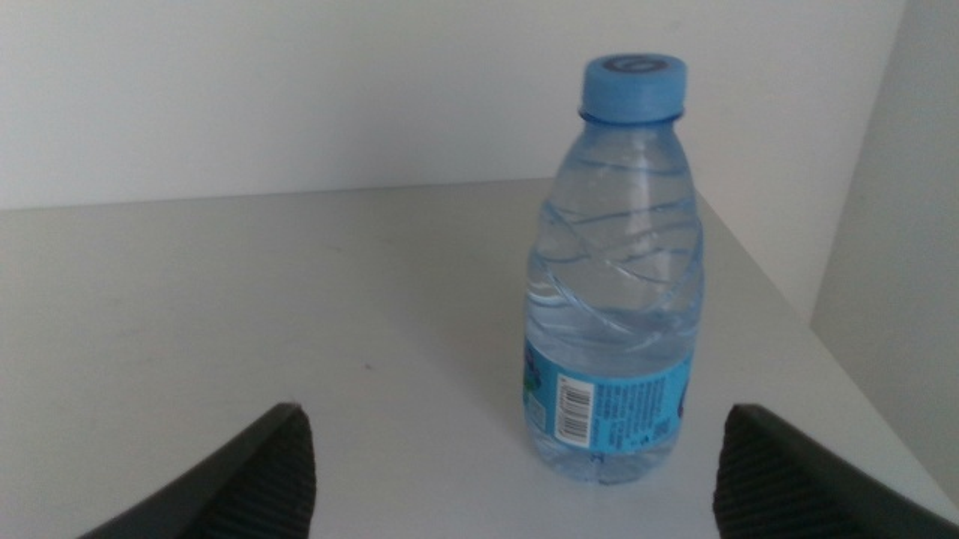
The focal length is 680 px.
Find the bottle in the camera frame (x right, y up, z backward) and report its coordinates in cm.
(3.9, -1.7, -23.5)
